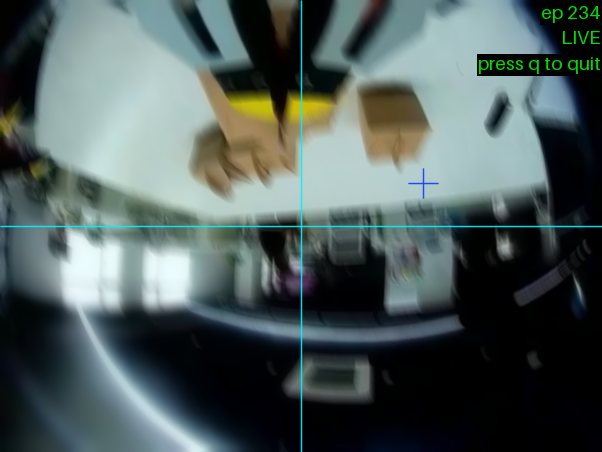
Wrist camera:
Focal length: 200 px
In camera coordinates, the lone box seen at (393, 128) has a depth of 0.23 metres.
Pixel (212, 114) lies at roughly 0.32 metres from the camera.
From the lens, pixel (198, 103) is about 0.29 metres away.
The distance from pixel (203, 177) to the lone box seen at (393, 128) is 0.35 metres.
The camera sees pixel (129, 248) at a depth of 3.45 metres.
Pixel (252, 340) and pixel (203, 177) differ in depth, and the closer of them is pixel (203, 177).
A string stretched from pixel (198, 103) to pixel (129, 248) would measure 4.81 metres.
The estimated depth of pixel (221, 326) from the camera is 3.98 metres.
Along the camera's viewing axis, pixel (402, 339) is 2.56 metres out.
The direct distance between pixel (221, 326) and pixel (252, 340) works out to 1.07 metres.
